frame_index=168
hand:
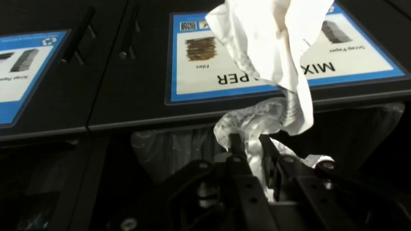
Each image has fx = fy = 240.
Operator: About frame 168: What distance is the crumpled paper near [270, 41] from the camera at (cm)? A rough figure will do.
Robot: 14 cm
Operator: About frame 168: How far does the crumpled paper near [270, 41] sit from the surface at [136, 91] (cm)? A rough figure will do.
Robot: 21 cm
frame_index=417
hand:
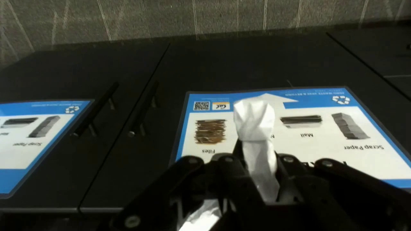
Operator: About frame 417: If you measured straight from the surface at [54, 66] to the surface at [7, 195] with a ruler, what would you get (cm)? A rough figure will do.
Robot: 46 cm
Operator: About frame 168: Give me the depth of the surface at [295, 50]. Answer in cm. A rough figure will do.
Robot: 14 cm
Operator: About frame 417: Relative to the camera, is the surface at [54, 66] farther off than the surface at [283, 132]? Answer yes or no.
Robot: yes
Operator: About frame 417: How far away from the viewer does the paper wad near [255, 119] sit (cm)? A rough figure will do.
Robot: 15 cm
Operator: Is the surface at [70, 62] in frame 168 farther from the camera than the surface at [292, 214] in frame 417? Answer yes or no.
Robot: yes
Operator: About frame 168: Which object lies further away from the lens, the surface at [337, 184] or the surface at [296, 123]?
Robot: the surface at [296, 123]
